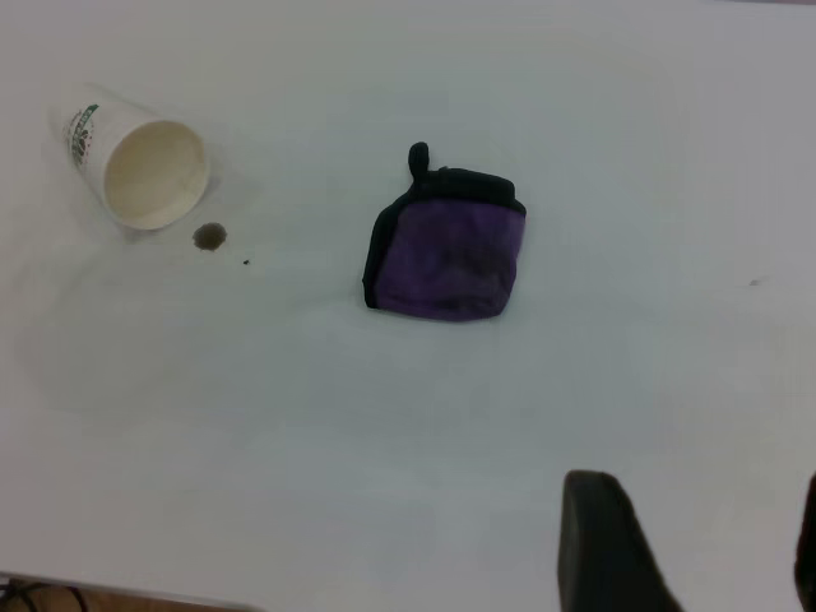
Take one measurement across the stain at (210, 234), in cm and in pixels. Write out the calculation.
True size ≈ 2.6 cm
Opposite edges: (198, 247), (221, 224)
Size in pixels = √((221 - 198)² + (247 - 224)²) = 33 px
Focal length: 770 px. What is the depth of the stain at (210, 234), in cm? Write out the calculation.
Depth = focal length × true size / size in pixels = 770 × 2.6 / 33 = 60.7 cm
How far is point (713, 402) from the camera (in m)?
0.50
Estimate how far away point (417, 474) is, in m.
0.48
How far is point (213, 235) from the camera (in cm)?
59.3
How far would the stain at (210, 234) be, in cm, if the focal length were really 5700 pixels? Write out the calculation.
Depth = focal length × true size / size in pixels = 5700 × 2.6 / 33 = 449.1 cm
